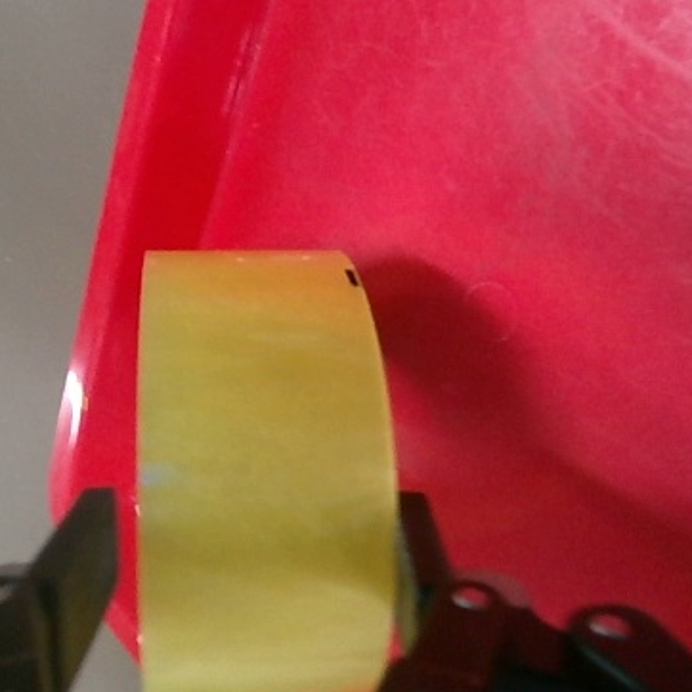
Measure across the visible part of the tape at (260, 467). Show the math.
True span ~ 4.8 cm
Edge pixels: (138, 482), (396, 482)
Apparent span = 396 - 138 = 258 px
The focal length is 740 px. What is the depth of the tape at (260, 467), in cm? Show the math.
Depth = focal length * true span / apparent span = 740 * 4.8 / 258 = 13.8 cm
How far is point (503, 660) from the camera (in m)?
0.10
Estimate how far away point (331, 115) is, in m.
0.22
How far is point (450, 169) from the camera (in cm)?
19.9
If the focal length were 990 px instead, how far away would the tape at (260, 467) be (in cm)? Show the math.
Depth = focal length * true span / apparent span = 990 * 4.8 / 258 = 18.4 cm
